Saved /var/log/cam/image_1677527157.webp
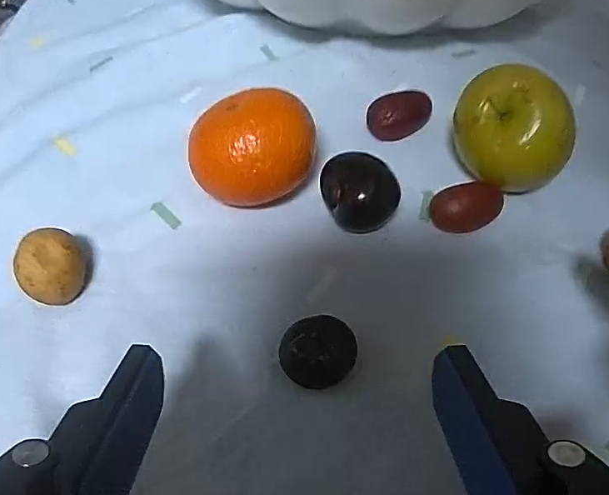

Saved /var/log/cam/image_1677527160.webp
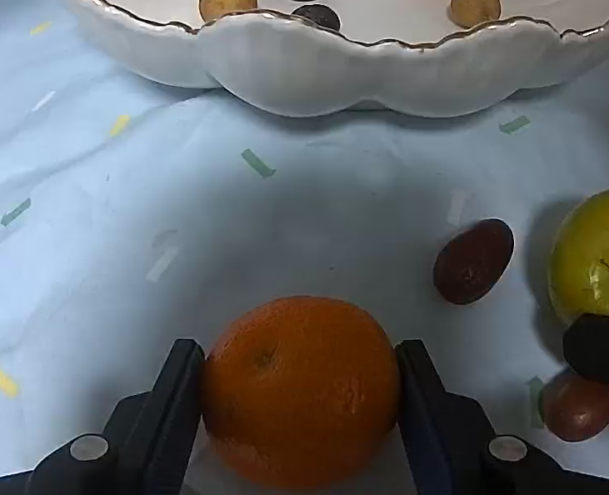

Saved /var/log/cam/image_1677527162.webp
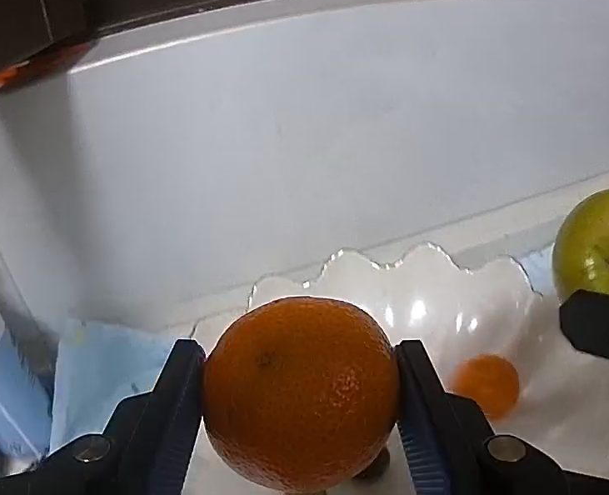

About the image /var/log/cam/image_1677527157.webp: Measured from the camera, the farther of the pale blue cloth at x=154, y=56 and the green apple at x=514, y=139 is the pale blue cloth.
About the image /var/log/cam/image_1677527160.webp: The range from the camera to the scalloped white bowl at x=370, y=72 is 12.9 centimeters.
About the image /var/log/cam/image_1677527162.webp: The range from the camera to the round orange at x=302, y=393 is 9.9 centimeters.
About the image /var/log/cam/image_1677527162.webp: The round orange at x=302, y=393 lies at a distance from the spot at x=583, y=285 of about 9.1 centimeters.
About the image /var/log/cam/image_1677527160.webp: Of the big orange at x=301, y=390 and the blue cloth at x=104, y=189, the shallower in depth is the big orange.
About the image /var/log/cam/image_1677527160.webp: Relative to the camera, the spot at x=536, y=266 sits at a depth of 15.2 centimeters.
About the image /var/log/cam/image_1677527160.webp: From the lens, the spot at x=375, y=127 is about 18.6 centimeters away.
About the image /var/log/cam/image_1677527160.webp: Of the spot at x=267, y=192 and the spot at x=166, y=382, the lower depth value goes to the spot at x=166, y=382.
